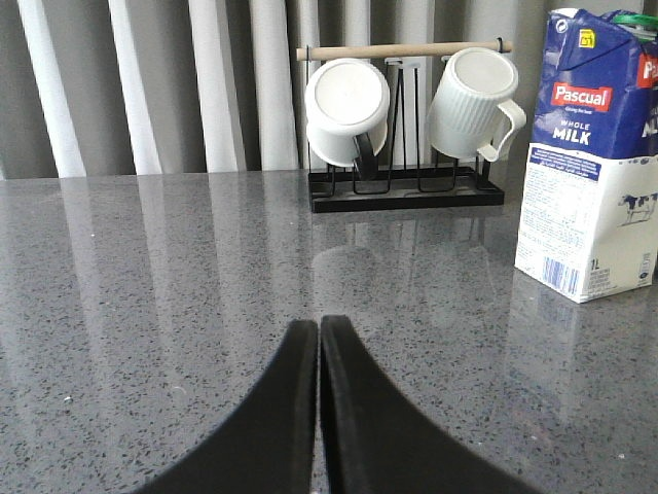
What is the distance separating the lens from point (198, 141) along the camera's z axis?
2.564ft

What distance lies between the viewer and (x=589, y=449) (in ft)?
0.81

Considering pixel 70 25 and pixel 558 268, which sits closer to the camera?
pixel 558 268

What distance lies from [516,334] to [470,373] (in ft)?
0.18

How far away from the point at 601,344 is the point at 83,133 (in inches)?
28.05

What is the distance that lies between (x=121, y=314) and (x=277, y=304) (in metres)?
0.12

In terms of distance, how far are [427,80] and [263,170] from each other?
0.899 feet

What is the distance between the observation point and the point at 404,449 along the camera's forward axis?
66 mm

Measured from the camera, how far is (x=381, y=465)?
6.3 centimetres

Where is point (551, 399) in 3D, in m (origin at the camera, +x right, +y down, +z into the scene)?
(0.122, 0.097, 0.280)

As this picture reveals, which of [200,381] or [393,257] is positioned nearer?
[200,381]

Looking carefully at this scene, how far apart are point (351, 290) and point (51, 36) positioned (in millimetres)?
577

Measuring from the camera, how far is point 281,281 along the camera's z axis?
421mm

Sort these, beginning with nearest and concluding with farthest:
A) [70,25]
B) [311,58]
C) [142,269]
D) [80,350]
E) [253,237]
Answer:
[80,350], [142,269], [253,237], [311,58], [70,25]

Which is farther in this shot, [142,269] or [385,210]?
[385,210]

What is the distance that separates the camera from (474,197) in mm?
578

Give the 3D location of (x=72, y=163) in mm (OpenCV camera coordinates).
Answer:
(-384, -91, 759)

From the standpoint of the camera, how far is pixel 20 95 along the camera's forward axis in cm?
76.1

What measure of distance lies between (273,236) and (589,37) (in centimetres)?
32.1

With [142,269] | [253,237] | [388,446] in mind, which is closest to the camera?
[388,446]

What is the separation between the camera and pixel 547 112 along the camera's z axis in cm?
37.6

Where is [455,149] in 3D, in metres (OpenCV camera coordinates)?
(0.143, -0.085, 0.573)

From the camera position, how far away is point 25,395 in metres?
0.30
